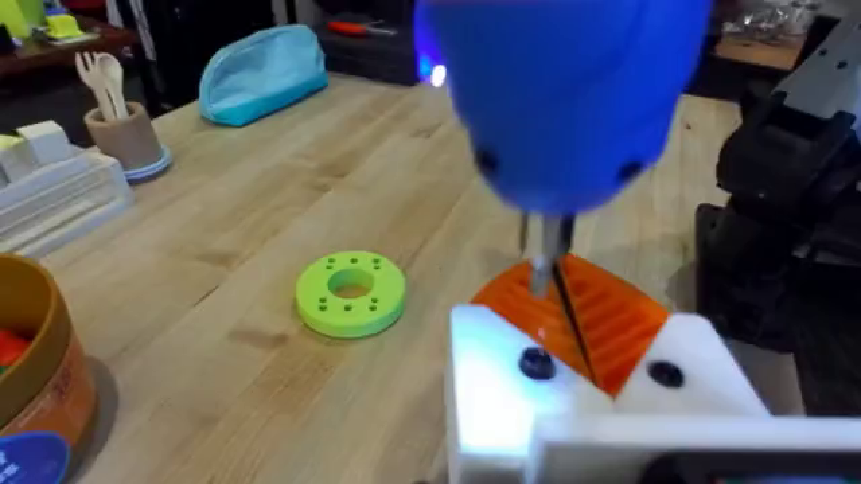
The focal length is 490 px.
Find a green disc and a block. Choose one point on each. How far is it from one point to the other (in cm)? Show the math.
Green disc: at (354, 273), depth ≈ 41.4 cm
Block: at (46, 139), depth ≈ 45.4 cm
Offset in the image plane ≈ 31.6 cm
Depth offset = 45.4 − 41.4 = 4.0 cm
Total distance = √(offset in the image plane² + depth offset²) = √(31.6² + 4.0²) = 31.9 cm
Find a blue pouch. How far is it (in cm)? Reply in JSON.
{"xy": [264, 73], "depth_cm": 68.7}
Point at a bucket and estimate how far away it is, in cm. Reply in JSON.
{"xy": [46, 383], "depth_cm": 24.5}
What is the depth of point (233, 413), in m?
0.32
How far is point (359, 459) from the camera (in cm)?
29.9
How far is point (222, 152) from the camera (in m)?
0.60
